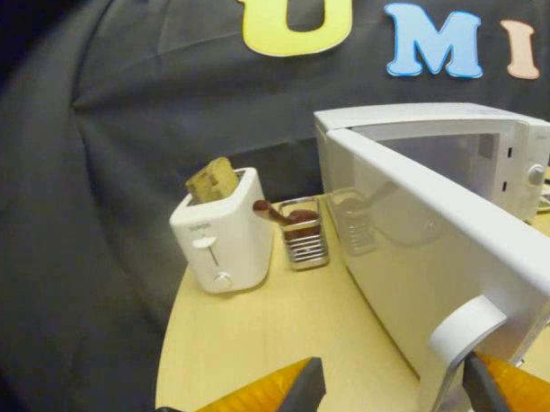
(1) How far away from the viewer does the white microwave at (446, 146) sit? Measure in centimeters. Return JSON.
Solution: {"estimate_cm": 52.6}
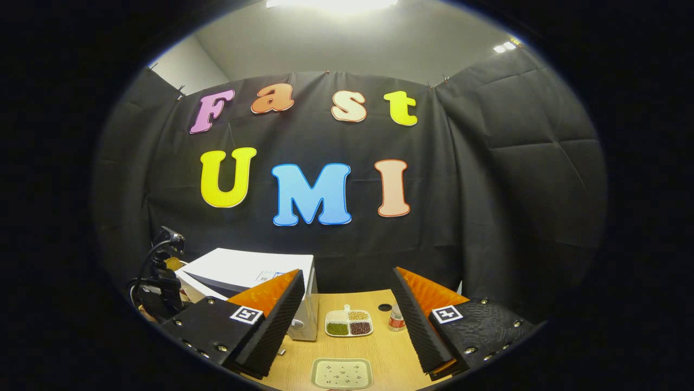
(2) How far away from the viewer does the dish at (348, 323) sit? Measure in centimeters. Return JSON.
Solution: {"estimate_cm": 43.8}
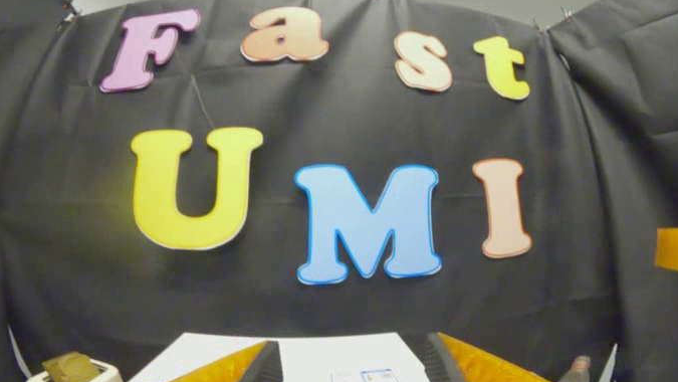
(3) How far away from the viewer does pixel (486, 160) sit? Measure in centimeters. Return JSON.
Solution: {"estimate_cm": 84.6}
